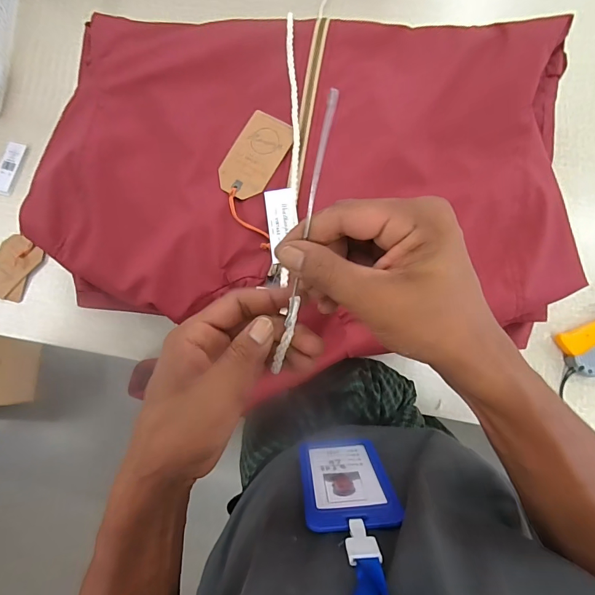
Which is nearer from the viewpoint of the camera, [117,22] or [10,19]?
[117,22]

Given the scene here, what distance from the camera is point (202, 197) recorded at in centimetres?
40.2

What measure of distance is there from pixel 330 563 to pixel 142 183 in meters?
0.379

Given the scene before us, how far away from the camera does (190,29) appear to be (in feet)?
1.422

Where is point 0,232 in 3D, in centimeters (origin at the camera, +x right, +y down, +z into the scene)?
(-46.4, -10.2, 57.6)

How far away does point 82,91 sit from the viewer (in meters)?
0.418

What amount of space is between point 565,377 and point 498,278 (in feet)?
0.814

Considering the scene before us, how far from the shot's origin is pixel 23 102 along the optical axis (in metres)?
0.620

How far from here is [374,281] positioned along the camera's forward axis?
185 mm

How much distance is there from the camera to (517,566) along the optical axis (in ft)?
0.681

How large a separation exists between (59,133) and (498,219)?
479 millimetres

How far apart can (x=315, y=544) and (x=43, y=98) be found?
2.524ft

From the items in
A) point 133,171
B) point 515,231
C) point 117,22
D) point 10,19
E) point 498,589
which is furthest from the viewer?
point 10,19

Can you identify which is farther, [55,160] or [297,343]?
[55,160]

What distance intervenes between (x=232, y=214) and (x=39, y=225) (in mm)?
209

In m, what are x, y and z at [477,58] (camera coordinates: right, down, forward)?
(0.189, -0.250, 0.385)

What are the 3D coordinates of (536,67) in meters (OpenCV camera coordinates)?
(0.243, -0.233, 0.374)

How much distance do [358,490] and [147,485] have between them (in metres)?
0.160

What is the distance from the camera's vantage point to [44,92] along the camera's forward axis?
626 mm

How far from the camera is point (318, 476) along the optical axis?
0.303 m

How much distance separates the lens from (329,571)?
0.212 metres

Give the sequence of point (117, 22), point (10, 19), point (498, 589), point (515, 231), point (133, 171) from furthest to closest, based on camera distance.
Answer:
point (10, 19) → point (117, 22) → point (133, 171) → point (515, 231) → point (498, 589)
